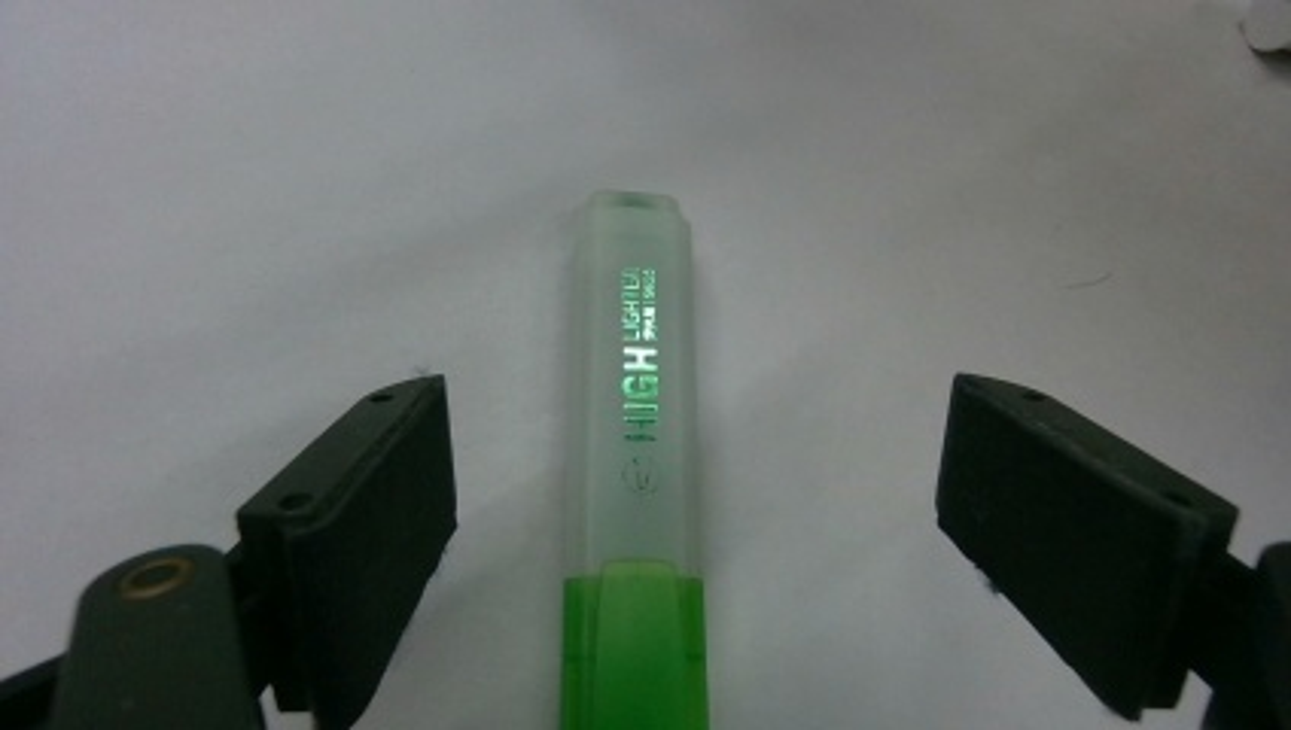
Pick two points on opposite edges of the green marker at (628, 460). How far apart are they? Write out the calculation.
Physical size ≈ 2.2 cm
Edges: (570, 460), (692, 460)
Size in the image = 692 - 570 = 122 px
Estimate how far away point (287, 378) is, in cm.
13.1
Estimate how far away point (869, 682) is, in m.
0.120
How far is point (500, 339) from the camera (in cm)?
14.0
